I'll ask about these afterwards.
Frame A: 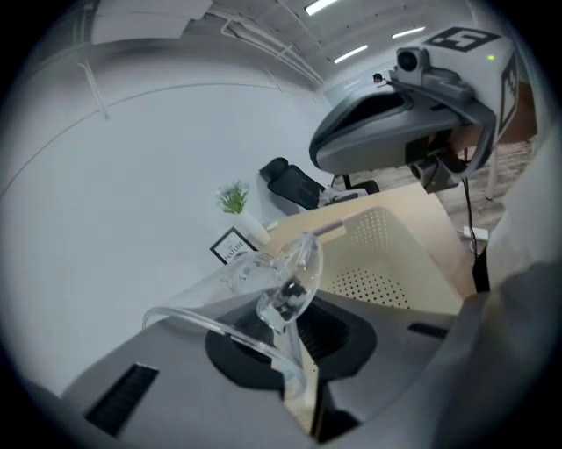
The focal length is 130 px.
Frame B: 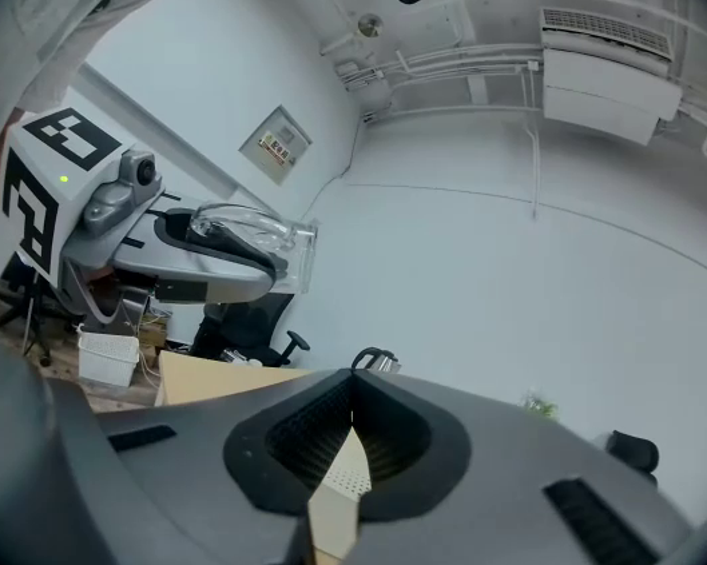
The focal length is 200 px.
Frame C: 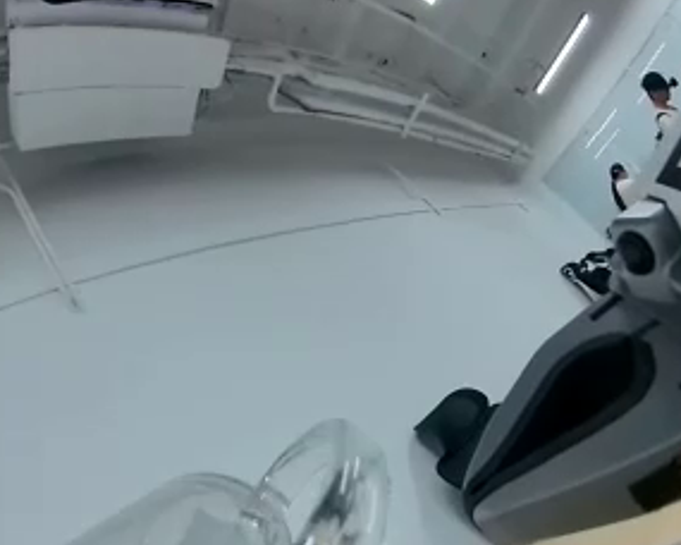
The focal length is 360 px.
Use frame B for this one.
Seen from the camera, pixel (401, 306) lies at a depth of 113.9 centimeters.
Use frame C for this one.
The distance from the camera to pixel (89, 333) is 88.9 centimeters.
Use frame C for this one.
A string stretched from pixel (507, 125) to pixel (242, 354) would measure 529.6 centimeters.
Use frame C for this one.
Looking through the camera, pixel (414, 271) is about 192.2 centimeters away.
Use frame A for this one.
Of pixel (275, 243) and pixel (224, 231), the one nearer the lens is pixel (275, 243).
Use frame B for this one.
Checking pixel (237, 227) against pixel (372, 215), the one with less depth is pixel (237, 227).
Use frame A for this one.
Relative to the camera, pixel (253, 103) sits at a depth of 115.5 centimeters.
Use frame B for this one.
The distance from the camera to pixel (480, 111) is 119.0 centimeters.
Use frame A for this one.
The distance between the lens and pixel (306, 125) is 207.8 centimeters.
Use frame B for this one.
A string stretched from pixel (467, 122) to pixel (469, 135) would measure 19.7 centimeters.
